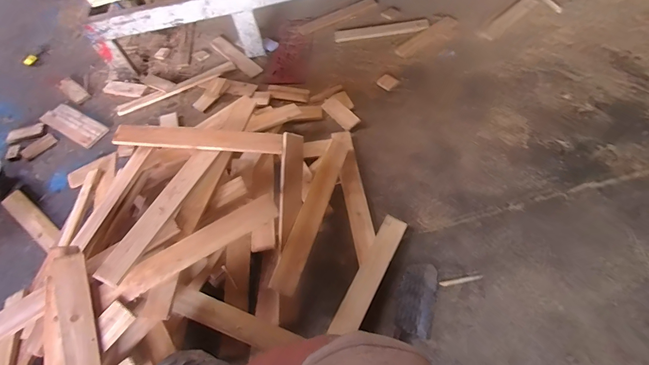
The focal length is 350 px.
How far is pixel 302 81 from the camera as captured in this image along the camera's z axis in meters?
1.439

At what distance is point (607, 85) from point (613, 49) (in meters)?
0.235

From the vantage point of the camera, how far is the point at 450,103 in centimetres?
128.2

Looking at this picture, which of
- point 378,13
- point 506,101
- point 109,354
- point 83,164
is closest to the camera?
point 109,354

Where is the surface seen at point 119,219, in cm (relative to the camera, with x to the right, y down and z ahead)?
(-58.3, 10.5, 101.1)

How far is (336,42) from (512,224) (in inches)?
39.70

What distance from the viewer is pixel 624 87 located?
1238mm

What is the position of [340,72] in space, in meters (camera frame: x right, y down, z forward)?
(0.063, -0.441, 1.420)

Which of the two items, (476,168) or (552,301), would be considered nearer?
(552,301)

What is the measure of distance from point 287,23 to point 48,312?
1444 mm

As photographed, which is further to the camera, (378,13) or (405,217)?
(378,13)

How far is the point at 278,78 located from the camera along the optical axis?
146.7 centimetres

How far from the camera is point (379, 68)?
1.410m

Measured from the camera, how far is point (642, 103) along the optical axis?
1.155m

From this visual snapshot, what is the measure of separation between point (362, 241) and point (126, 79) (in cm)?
135.7

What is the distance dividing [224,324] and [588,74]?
1.491 metres

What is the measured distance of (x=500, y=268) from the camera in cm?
93.4

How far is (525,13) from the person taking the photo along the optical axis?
4.821ft

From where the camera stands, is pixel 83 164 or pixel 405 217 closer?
pixel 405 217

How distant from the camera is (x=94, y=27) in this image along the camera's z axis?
1406 mm

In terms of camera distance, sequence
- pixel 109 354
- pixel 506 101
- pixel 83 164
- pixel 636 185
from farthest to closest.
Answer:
pixel 83 164 > pixel 506 101 > pixel 636 185 > pixel 109 354

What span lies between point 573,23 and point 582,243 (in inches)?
38.30

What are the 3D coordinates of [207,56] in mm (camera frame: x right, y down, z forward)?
(-541, -579, 1635)
